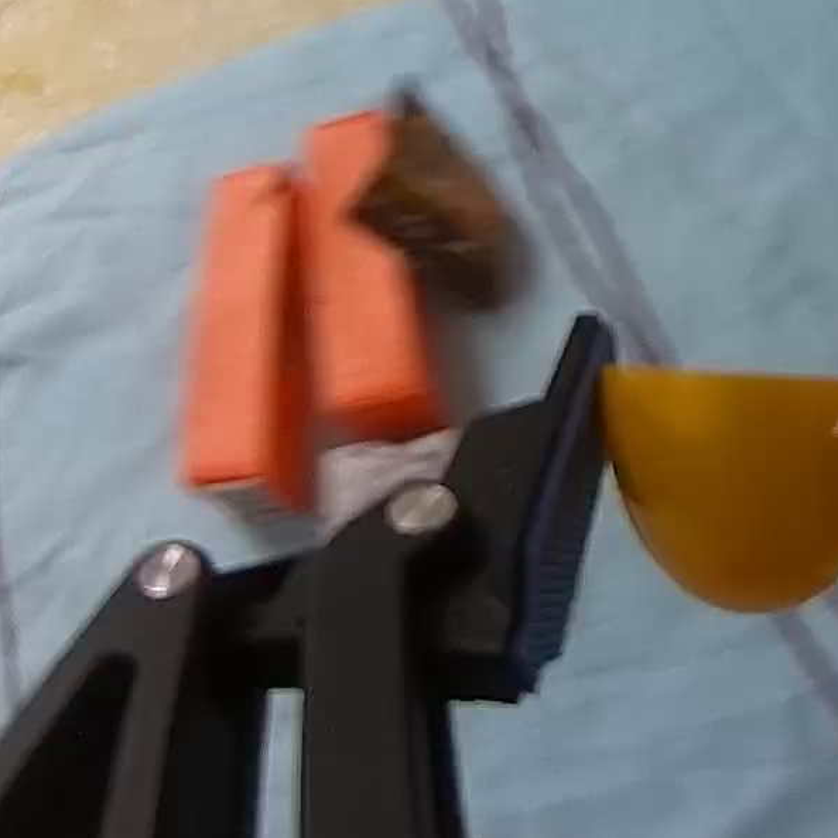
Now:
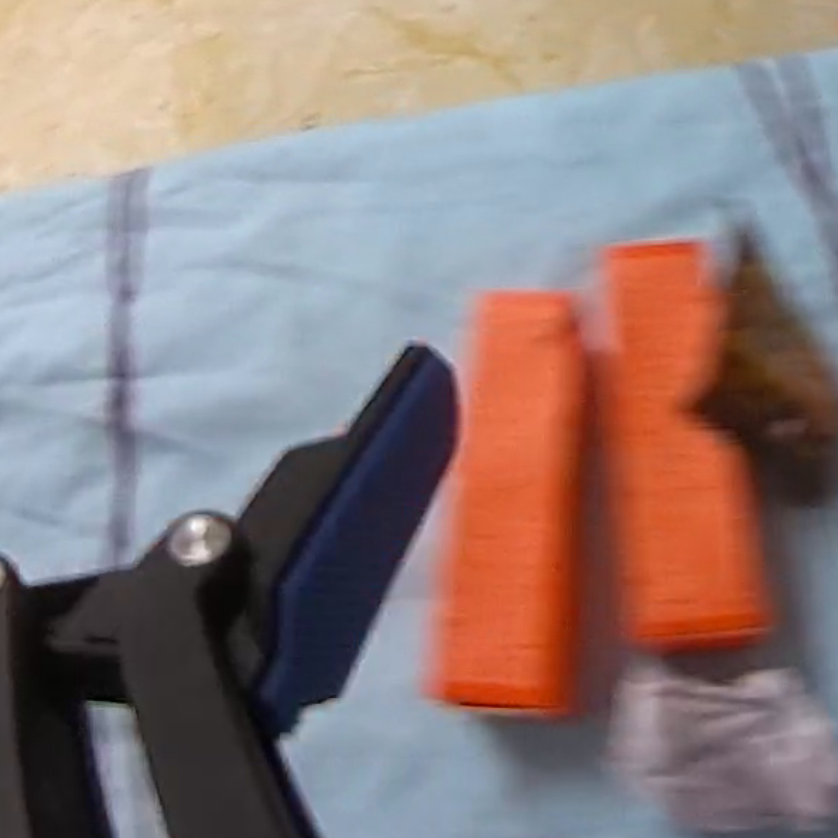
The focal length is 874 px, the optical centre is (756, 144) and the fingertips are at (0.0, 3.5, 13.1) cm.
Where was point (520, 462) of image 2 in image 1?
[241, 293]
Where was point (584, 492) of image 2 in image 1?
[295, 314]
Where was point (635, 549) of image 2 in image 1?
[327, 346]
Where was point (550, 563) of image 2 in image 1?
[264, 367]
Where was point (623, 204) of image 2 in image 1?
[341, 106]
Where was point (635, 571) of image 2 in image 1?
[327, 363]
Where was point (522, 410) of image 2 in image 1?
[242, 255]
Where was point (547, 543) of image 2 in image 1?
[261, 352]
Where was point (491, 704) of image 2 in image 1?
[221, 479]
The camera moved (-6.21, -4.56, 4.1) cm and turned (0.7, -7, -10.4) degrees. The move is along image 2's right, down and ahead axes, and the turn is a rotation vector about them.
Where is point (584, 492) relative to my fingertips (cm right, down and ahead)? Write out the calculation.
Same point in image 1: (295, 314)
Lens distortion: significant, but it mostly cancels in the depth
Corrected for the turn = (295, 314) rotated by (-0.7, 7, 10.4) degrees = (400, 243)
Shift in y = 243 - 492 = -249 px
Pixels from centre = 243 - 144 = 99 px
Depth = (focal length · move down - pixels from centre · move ahead) / shift = (874 · (-4.56) - 99 · 4.1) / (-249) = (-3985.44 - 405.9) / (-249) = -4391.34 / (-249) = 17.6 cm
Right of the camera ≈ -3.8 cm
Down from the camera ≈ 7.6 cm
From the fingertips = (right, down, depth) - fingertips = (-3.8, 7.6, 17.6) - (0.0, 3.5, 13.1) = (-3.8, 4.1, 4.5) cm
If I closed now, would that point be between the fingertips? no
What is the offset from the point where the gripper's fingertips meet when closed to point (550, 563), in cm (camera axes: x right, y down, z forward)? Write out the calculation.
Same point in image 1: (264, 367)
Lens distortion: too large to triangulate
Depth by eye ≈ 14.8 cm
Right of the camera ≈ -3.9 cm
Down from the camera ≈ 7.9 cm
From the fingertips = (right, down, depth) - fingertips = (-3.9, 7.9, 14.8) - (0.0, 3.5, 13.1) = (-3.9, 4.4, 1.7) cm
If I closed now, would that point be between the fingertips? no
